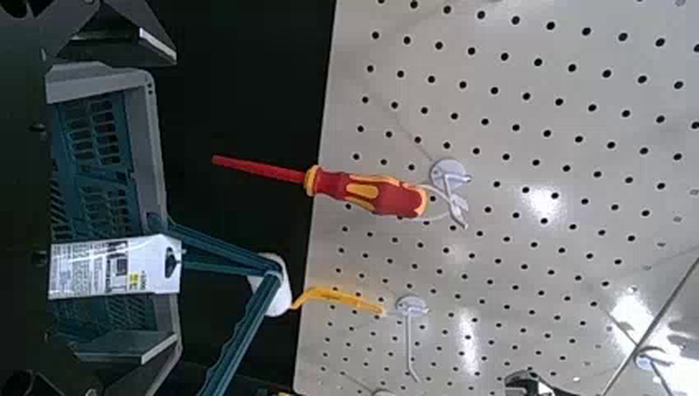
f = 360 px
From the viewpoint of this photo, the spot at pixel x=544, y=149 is 34 cm away.
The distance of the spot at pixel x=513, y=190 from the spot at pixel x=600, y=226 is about 10 cm.
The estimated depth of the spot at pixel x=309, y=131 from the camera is 38 cm.
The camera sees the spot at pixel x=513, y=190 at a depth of 36 cm.
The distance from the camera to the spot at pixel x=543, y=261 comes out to 38 cm.
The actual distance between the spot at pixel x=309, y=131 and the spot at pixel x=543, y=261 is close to 29 cm.
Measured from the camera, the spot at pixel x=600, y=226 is 36 cm away.
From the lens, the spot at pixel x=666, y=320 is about 39 cm away.
